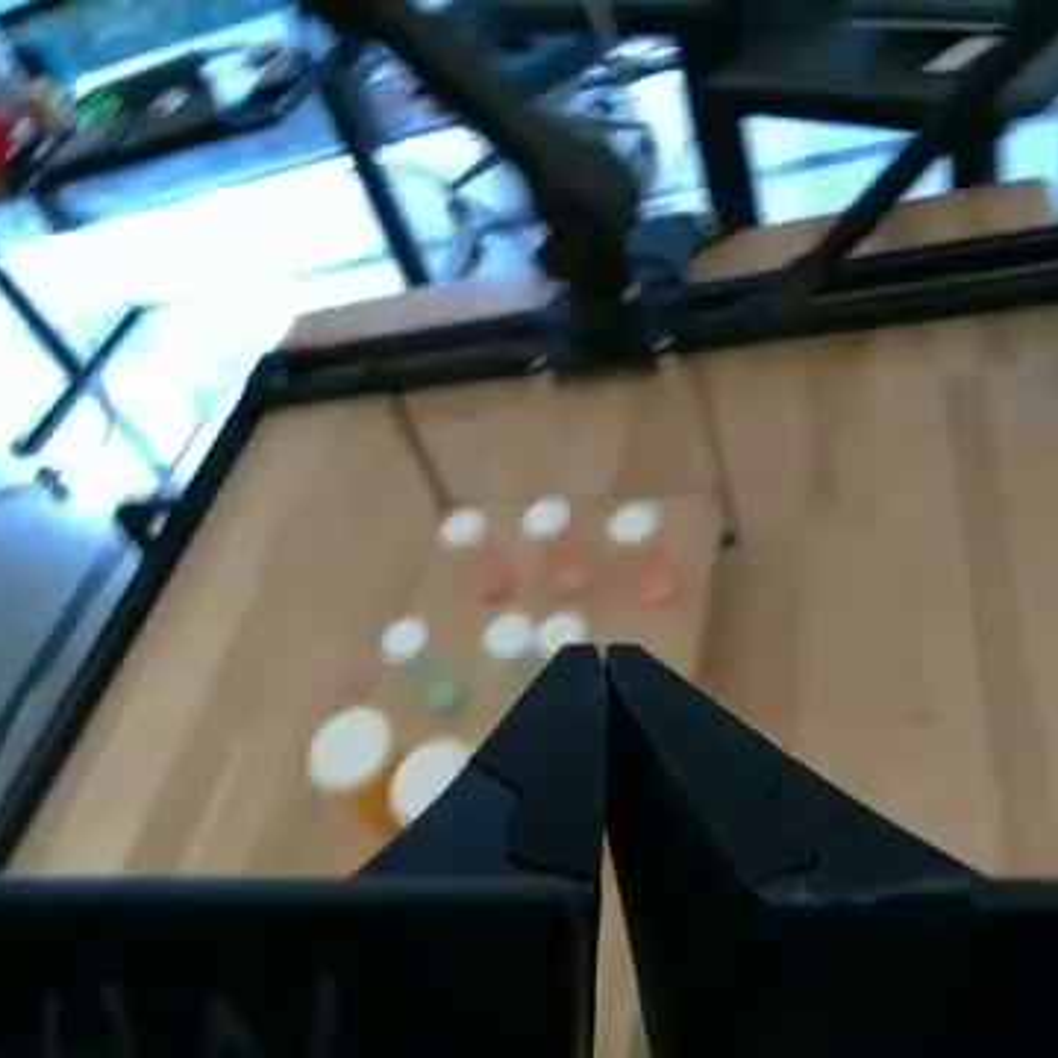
Can the hand, opened 3.5 inches, get around the white cap at pixel (x=354, y=745)?
[A] No [B] Yes
=> B
